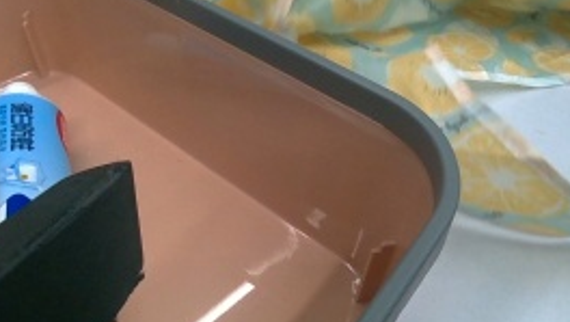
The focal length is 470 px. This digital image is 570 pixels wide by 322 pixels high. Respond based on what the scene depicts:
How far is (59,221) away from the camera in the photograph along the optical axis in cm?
6.8

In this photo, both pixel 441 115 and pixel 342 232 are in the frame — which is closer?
pixel 342 232

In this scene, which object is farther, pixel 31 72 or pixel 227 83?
pixel 31 72

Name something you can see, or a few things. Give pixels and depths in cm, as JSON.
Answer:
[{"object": "tube", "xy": [18, 145], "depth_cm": 19.2}]

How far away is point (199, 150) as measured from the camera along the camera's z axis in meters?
0.237

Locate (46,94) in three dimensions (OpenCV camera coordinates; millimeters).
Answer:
(-135, -38, 277)

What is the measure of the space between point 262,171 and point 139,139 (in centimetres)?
8.0

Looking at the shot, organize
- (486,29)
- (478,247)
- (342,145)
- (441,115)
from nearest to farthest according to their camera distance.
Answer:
(342,145) → (478,247) → (441,115) → (486,29)

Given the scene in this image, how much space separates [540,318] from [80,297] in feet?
0.601

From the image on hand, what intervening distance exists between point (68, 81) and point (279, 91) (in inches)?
6.59

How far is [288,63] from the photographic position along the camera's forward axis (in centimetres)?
16.6

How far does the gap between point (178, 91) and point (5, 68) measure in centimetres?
12.2

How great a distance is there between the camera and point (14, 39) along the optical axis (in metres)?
0.271

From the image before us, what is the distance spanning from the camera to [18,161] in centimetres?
18.7

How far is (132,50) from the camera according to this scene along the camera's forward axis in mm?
231

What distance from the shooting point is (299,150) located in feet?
0.613

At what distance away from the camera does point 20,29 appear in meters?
0.269

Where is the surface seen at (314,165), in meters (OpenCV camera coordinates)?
(0.012, 0.002, 0.186)
